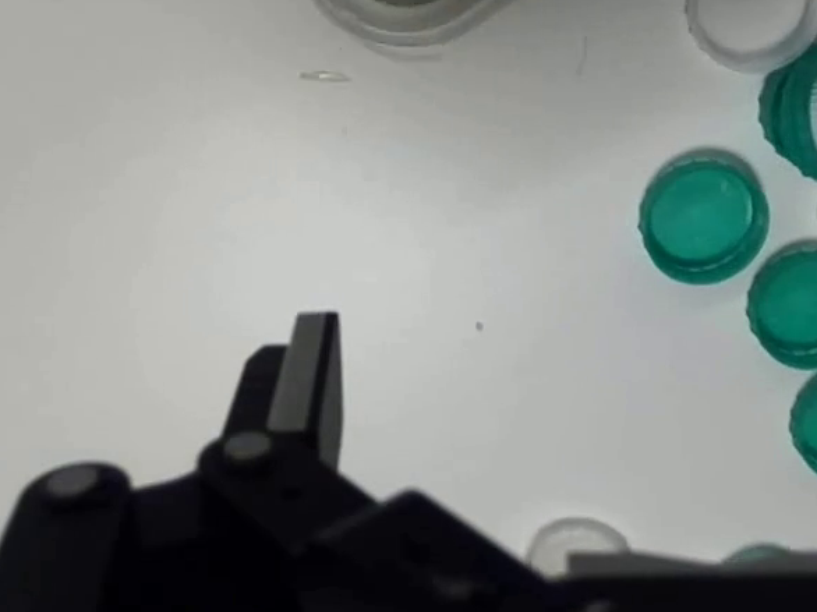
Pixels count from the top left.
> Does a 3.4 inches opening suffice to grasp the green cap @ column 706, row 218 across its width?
yes
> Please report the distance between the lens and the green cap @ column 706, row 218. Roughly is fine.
About 0.31 metres.
